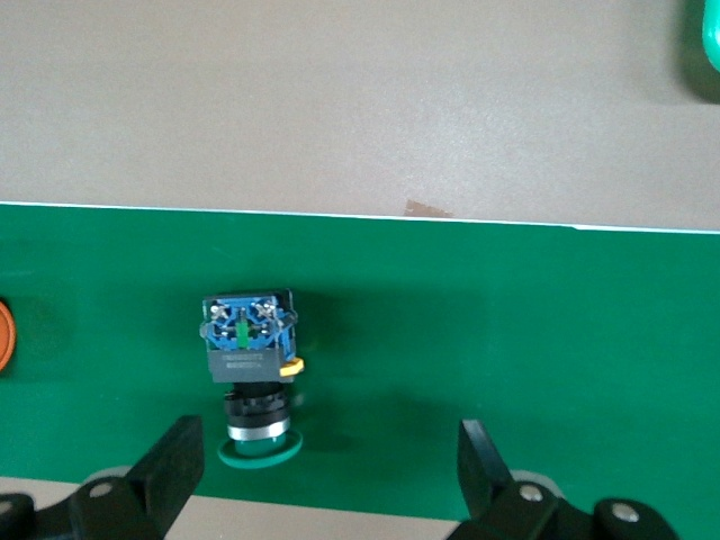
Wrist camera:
How far are the tips of the gripper jaws from the green-capped button seen at column 250, row 376? -> About 4.7 centimeters
